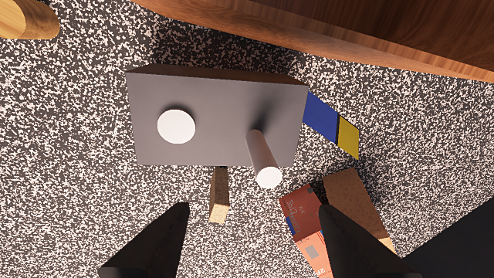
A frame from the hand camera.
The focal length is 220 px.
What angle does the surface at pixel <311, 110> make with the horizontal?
roughly 49 deg
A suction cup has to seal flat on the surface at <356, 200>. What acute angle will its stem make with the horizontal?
roughly 0 deg
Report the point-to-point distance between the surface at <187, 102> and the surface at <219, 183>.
roughly 122 millimeters
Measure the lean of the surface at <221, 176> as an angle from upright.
roughly 0 deg
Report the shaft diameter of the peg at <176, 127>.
roughly 32 millimeters
